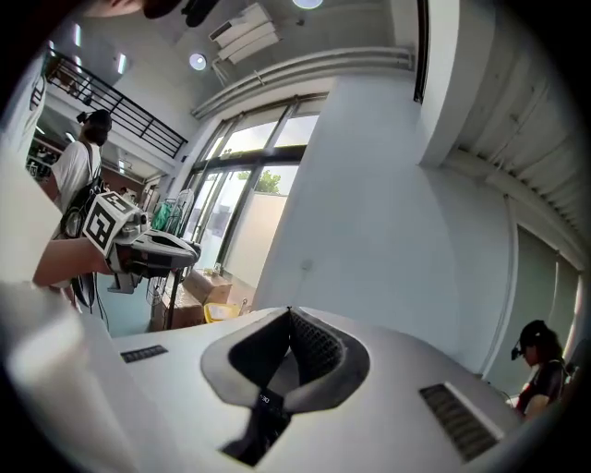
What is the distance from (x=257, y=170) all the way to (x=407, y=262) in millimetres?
2140

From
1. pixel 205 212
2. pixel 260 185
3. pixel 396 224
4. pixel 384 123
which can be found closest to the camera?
pixel 396 224

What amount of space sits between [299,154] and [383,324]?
2007 mm

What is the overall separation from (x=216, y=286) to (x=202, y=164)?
2940 mm

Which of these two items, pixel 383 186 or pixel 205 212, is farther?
pixel 205 212

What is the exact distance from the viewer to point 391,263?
0.861 metres

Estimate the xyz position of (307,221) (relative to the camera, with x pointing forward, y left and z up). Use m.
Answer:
(1.164, -0.110, 0.135)

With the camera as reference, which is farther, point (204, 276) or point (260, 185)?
point (260, 185)

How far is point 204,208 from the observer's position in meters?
2.241

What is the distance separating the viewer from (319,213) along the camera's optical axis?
44.81 inches

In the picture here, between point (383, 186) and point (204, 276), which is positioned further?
point (204, 276)

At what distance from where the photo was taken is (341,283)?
0.963 meters

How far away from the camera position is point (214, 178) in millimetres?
2378

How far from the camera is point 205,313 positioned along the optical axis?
0.952 m

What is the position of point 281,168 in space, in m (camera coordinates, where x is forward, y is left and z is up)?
(1.850, 0.181, 0.972)

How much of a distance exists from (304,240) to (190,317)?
1.261m

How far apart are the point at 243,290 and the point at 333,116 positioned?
2.386m

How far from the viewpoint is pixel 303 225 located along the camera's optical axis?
116.8 centimetres

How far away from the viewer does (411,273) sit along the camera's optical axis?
0.789m

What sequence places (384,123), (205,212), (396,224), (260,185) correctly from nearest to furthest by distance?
(396,224)
(384,123)
(260,185)
(205,212)

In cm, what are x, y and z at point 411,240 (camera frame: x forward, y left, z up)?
(83.6, -85.0, -2.4)

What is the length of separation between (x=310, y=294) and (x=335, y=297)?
18.9 centimetres

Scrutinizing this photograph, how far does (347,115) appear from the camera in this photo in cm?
126.8
